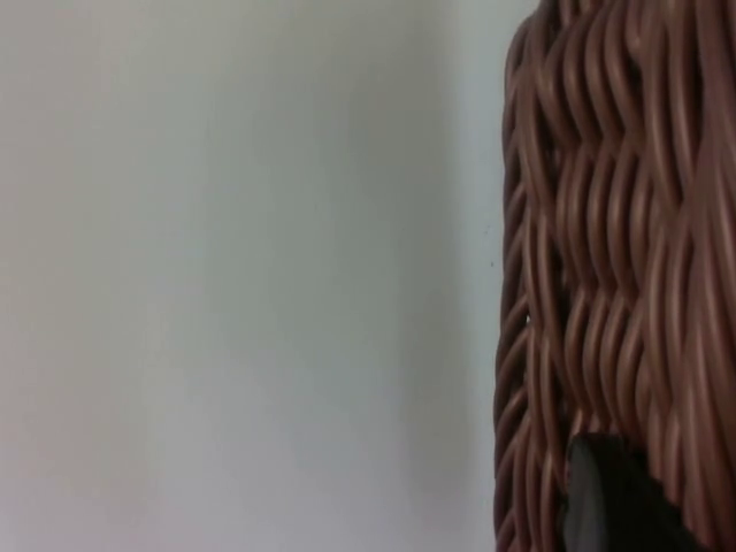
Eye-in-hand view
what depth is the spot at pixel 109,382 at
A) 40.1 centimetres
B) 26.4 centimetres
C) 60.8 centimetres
B
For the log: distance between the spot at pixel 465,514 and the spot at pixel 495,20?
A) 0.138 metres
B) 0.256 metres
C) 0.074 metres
B
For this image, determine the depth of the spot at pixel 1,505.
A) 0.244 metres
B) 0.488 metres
A
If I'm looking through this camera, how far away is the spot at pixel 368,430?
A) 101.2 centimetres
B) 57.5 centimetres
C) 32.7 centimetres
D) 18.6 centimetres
C
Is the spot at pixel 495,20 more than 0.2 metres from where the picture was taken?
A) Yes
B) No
A
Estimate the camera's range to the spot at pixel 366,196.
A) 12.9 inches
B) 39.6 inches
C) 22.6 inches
A
